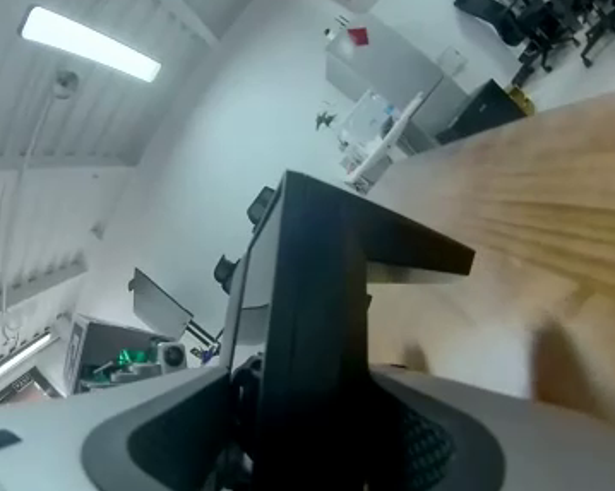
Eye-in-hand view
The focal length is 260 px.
Q1. How long would a straight line from point x=271, y=158 to point x=444, y=147 be in m?
A1. 2.18 m

Q2. What's the straight distance from point x=273, y=327 over to point x=201, y=16 in m?
A2. 3.09 m

Q3. I'm trying to figure out if point x=444, y=147 or point x=449, y=50 is closer to the camera. Which?
A3. Point x=444, y=147

Q4. Is the distance from the camera to point x=489, y=86 smaller than the distance from the camera to point x=273, y=47? (yes/no)
A4. Yes

Q5. Pick the farther one: point x=273, y=327 or point x=271, y=158.
A5. Point x=271, y=158

Q6. how far apart point x=449, y=50 and point x=489, y=86
Give it in m.
A6. 1.08 m

Q7. How far off is point x=201, y=16 from whoever took this picture in m?
A7. 1.89 m

